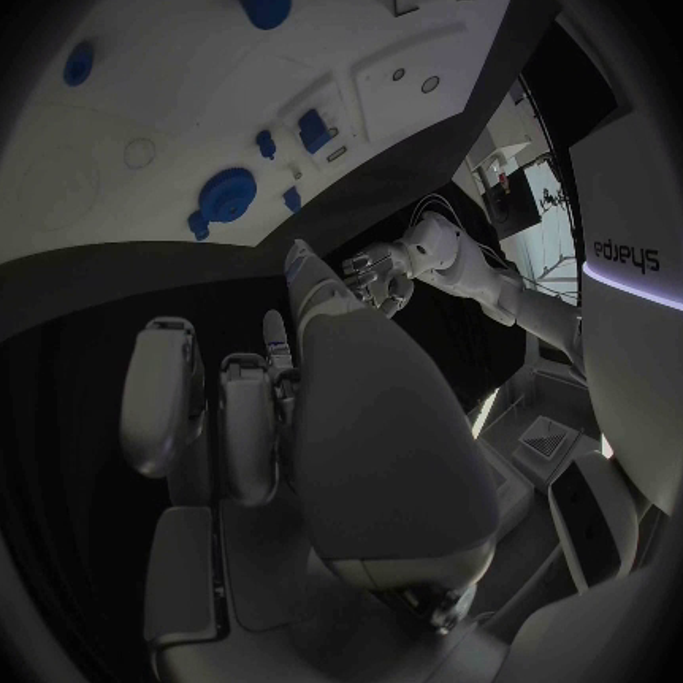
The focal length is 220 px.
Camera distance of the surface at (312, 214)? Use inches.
About 14.7 inches

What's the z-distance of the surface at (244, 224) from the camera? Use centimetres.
About 26.4 centimetres

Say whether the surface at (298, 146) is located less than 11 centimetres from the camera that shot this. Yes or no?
No

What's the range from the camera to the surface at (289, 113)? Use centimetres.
About 13.1 centimetres

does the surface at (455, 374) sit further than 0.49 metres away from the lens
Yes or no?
Yes

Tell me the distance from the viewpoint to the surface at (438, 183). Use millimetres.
About 537 millimetres

